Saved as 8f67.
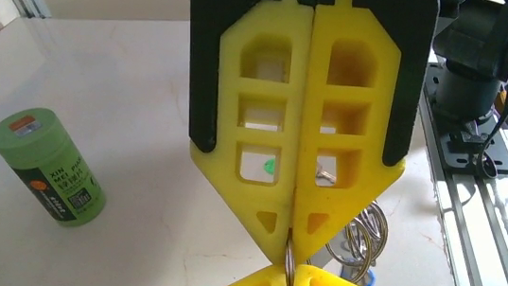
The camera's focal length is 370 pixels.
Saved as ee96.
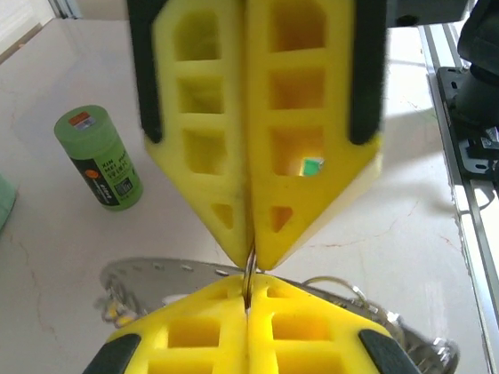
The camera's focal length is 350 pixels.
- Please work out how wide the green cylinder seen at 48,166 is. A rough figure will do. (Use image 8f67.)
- Roughly 5cm.
